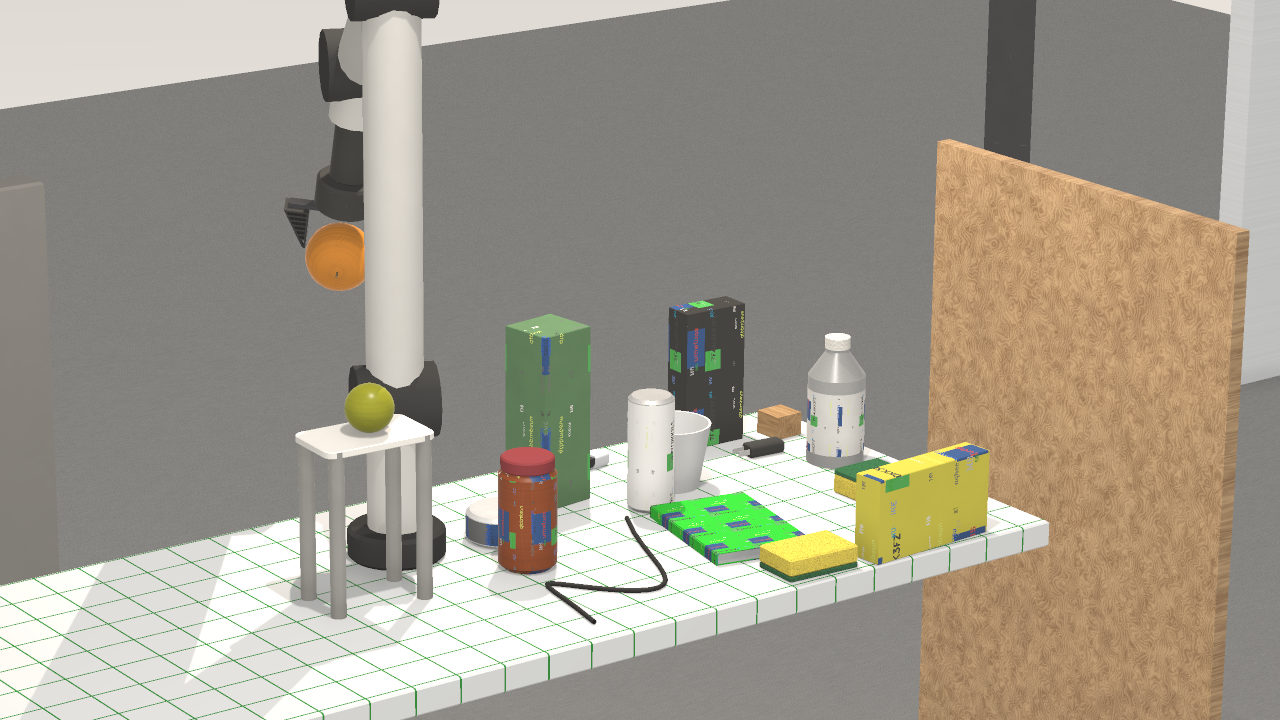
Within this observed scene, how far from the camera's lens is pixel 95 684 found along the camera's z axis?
3.788 meters

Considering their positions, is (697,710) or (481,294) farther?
(481,294)

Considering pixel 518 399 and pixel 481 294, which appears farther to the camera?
pixel 481 294

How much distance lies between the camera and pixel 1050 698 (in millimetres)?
4734

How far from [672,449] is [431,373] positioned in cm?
33.9

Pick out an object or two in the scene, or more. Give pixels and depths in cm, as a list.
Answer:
- book (723, 526): 420.5 cm
- box (709, 363): 447.9 cm

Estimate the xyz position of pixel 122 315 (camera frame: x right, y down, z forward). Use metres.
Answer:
(-0.984, -0.085, 7.206)

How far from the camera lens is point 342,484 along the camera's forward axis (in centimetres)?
392.1

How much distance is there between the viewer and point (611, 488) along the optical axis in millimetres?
4364

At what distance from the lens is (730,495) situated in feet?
14.118

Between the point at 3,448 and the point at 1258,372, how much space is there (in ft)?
8.283

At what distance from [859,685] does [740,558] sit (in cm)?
137.7

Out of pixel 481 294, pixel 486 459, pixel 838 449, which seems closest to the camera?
pixel 838 449

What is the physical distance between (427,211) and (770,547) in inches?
154.14

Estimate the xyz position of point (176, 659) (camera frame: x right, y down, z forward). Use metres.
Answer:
(-0.471, 0.305, 3.853)

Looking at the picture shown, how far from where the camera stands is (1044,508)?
468.0 cm

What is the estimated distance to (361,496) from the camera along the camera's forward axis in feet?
20.457

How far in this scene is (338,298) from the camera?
24.036 ft
